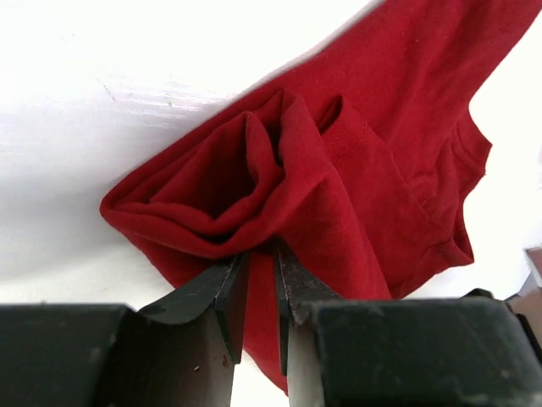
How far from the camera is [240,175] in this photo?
147 mm

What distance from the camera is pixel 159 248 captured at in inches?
5.23

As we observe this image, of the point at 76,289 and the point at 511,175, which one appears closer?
the point at 76,289

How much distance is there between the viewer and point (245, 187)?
0.149 metres

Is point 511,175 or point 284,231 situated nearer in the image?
point 284,231

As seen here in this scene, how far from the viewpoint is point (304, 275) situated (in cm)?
9.9

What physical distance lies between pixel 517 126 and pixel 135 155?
1.174 ft

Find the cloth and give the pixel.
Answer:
[340,178]

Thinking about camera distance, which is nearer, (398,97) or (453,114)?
(398,97)

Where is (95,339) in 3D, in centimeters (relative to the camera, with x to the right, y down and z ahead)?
(-1.7, 1.3, 3.2)

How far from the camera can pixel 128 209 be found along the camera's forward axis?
0.420ft

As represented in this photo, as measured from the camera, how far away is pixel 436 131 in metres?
0.225

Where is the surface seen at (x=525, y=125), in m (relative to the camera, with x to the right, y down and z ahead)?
(0.258, -0.084, 0.335)

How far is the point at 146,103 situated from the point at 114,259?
7.1cm

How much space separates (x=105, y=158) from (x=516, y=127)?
0.370 m

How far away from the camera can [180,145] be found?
0.136 m

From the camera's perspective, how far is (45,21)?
4.03 inches

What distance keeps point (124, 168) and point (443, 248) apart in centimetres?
26.4
